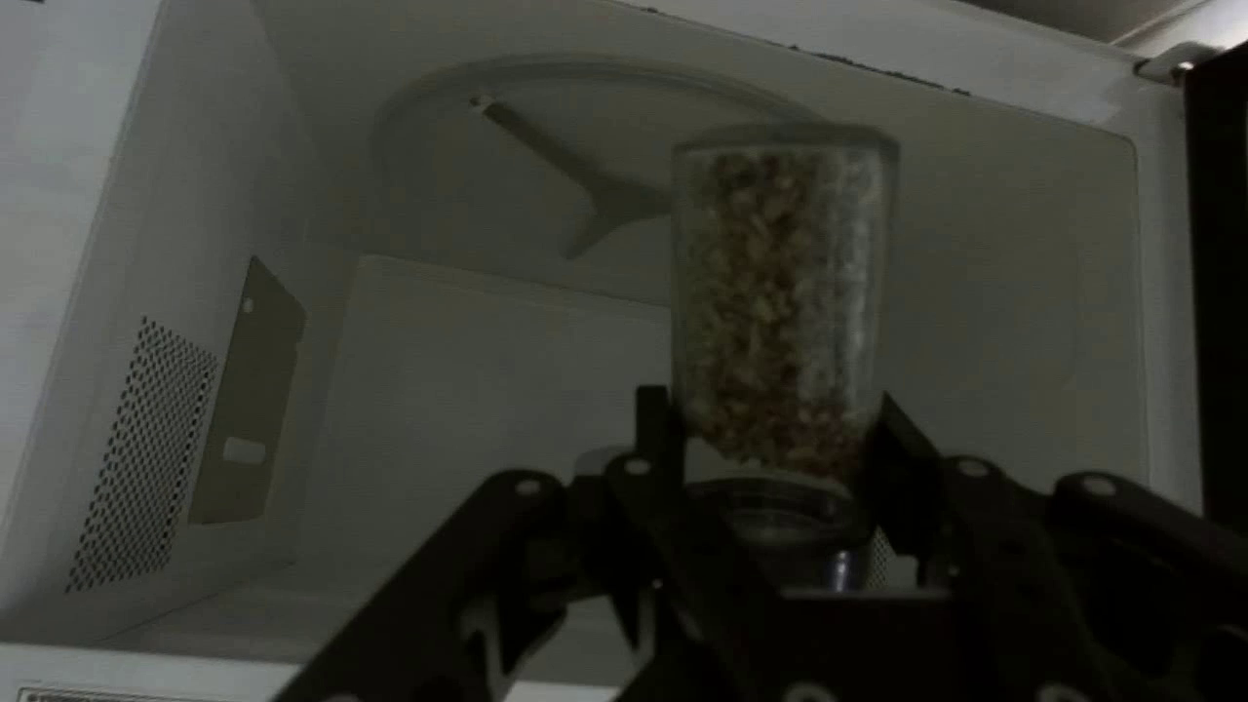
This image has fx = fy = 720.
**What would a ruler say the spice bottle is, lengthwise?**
The longest side of the spice bottle is approximately 7.7 cm.

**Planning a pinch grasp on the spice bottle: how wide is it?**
A grasp on the spice bottle requires a jaw opening of about 3.9 cm.

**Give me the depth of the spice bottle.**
The scene depth at the spice bottle is 13.0 cm.

